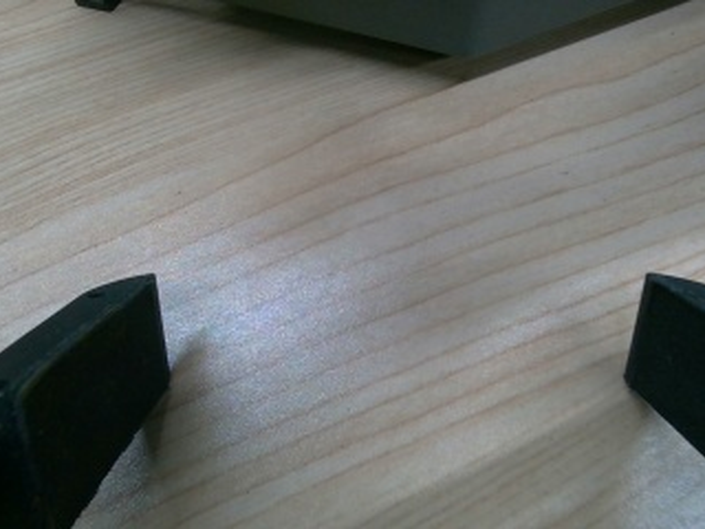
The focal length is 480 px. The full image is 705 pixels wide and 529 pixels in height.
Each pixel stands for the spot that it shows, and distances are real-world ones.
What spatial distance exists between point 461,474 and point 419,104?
0.08m

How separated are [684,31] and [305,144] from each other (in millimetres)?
103

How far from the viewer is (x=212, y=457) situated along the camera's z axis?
3.01 inches

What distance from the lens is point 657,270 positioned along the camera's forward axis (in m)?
0.09

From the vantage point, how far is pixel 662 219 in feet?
0.32

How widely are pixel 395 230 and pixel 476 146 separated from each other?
28mm

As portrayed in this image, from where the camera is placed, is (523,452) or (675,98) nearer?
(523,452)

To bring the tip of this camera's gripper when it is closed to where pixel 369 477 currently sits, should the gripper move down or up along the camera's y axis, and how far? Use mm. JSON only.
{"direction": "down", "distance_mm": 27}

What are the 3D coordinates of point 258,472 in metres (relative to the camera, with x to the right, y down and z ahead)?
(-0.015, 0.033, 0.076)

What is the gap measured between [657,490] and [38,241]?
11.9 cm

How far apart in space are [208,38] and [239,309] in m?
0.07

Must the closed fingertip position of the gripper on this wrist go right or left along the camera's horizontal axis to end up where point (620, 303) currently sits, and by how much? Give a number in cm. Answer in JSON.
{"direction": "right", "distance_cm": 4.1}

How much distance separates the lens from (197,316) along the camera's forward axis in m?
0.09

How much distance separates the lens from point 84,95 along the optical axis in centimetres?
11.1

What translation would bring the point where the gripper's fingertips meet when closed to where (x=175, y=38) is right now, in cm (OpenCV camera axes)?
(-5.4, -6.4, 0.8)

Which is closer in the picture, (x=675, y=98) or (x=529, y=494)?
(x=529, y=494)

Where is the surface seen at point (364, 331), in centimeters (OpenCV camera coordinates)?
(0.2, 1.2, 8.6)

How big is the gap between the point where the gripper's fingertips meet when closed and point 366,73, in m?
0.05

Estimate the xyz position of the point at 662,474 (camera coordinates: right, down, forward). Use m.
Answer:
(0.049, 0.033, 0.075)

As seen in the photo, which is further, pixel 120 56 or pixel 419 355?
pixel 120 56

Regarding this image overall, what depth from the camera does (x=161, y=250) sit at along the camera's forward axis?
9.3 cm

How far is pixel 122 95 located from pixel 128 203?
32mm

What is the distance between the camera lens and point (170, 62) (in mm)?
116

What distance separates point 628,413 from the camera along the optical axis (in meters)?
0.08

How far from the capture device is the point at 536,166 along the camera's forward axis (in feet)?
0.34
